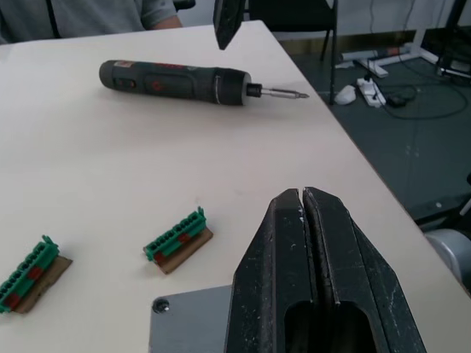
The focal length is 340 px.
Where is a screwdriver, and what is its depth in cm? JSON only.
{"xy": [216, 85], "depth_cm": 32.9}
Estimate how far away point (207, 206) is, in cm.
25.5
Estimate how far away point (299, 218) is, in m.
0.07
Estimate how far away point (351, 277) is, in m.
0.06
